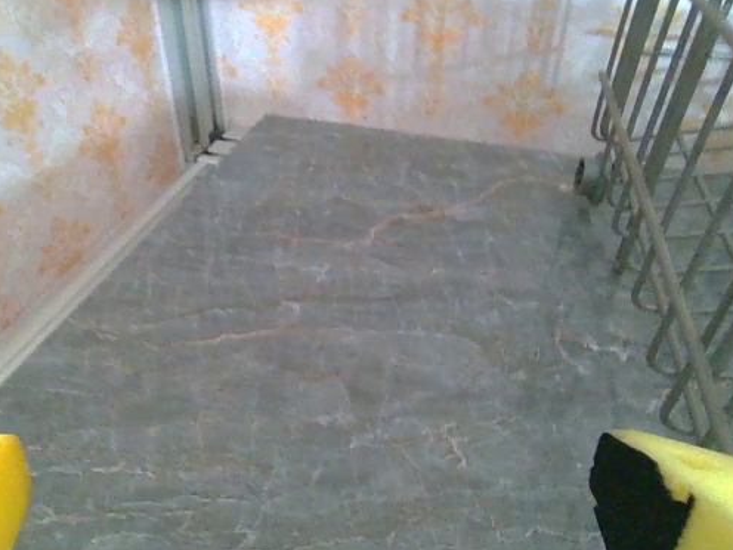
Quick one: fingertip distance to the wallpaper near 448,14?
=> 16.7 inches.
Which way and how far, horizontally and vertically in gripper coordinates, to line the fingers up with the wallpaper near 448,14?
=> Right by 4.3 inches and up by 1.6 inches.
